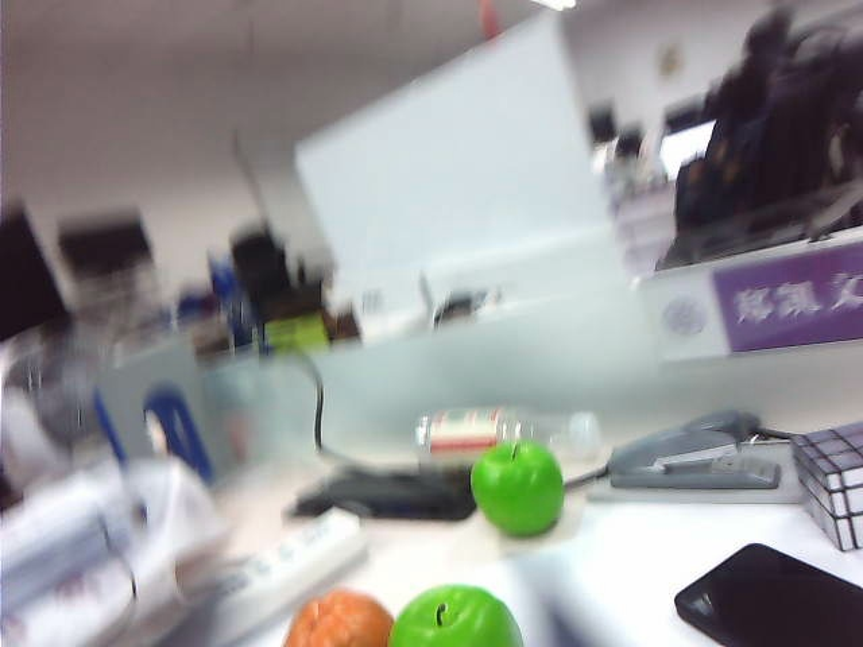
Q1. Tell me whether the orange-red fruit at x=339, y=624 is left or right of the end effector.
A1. Pretty sure it's left.

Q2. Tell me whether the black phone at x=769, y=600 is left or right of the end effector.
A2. Pretty sure it's right.

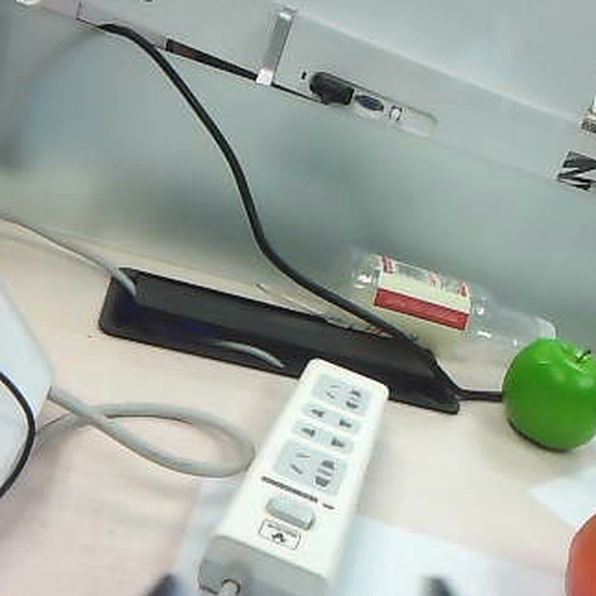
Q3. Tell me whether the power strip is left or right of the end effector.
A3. Pretty sure it's left.

